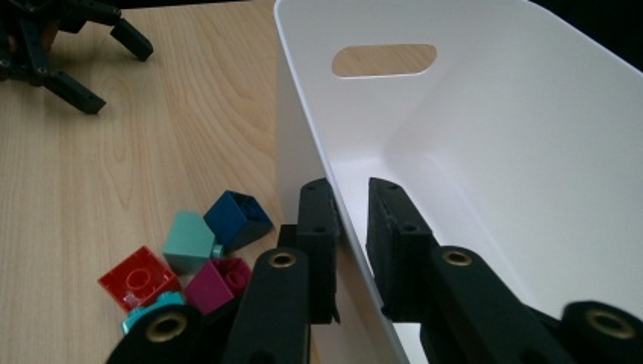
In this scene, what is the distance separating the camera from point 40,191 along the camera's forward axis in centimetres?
24.8

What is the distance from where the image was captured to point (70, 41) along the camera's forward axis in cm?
36.5

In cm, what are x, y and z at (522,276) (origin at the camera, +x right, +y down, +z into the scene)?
(14.3, 6.6, 23.2)

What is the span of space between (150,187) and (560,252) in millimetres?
301

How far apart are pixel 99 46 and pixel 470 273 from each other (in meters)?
0.45

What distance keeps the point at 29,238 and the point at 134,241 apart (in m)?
0.07

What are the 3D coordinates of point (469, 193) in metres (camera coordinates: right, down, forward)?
(0.121, 0.008, 0.266)

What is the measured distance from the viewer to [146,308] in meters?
0.18

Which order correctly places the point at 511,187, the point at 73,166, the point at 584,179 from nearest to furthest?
the point at 584,179 < the point at 511,187 < the point at 73,166

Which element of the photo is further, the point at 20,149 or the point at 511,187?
the point at 20,149

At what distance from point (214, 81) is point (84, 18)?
5.10 inches

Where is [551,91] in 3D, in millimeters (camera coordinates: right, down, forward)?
(148, -58, 209)

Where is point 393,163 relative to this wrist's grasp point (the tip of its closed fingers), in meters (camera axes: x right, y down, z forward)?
(0.056, -0.026, 0.180)

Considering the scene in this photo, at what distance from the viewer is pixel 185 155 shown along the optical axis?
288 millimetres

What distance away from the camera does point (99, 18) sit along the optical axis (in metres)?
0.32

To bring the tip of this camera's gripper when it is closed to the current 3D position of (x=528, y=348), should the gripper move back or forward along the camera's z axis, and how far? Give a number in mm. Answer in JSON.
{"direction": "back", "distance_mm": 65}

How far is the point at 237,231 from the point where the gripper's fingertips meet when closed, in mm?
129

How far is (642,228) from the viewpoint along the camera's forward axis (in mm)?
180

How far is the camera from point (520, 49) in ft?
0.72

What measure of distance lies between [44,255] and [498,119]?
1.088ft

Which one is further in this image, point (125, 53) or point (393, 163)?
point (125, 53)

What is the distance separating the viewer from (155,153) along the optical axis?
0.936 feet

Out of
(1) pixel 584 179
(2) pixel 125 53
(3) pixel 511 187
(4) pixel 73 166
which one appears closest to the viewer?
(1) pixel 584 179

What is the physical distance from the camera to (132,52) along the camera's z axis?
0.35 metres

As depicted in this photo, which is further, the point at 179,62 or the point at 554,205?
the point at 179,62

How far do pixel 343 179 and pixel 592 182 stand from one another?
0.17m

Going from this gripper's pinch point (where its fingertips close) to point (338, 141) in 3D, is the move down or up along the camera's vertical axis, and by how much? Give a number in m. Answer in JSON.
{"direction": "up", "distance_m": 0.043}
